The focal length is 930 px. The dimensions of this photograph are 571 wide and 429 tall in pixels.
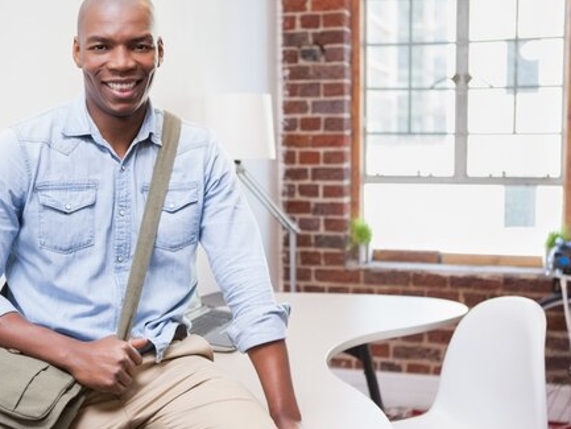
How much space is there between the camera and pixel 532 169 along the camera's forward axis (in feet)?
13.9

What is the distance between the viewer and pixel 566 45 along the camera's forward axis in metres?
4.10

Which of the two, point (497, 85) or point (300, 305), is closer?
point (300, 305)

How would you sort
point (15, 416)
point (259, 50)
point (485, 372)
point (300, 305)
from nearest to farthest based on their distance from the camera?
point (15, 416) → point (485, 372) → point (300, 305) → point (259, 50)

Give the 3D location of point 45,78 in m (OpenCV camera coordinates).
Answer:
(-0.62, -0.35, 2.39)

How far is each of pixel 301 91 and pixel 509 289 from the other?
1280 millimetres

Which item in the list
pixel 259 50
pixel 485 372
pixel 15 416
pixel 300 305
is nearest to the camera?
pixel 15 416

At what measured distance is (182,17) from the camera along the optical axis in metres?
3.28

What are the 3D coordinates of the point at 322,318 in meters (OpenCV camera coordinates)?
(0.11, 0.30, 2.66)

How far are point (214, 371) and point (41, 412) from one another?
1.13ft

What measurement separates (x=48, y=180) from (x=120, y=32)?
0.93ft

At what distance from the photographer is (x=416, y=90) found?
434cm

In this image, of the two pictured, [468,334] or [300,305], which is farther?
[300,305]

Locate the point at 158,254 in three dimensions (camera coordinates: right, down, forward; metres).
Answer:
(-0.22, 0.07, 1.65)

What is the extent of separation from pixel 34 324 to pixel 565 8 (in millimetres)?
3192

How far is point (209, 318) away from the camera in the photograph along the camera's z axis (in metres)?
2.56

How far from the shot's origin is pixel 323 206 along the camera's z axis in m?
4.30

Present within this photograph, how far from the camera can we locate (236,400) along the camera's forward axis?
1548 millimetres

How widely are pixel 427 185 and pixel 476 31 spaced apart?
727 mm

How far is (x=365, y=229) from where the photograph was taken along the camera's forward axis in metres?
4.27

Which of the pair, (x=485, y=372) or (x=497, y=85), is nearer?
(x=485, y=372)

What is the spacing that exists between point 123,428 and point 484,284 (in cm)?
284

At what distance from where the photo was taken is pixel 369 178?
4.43 metres
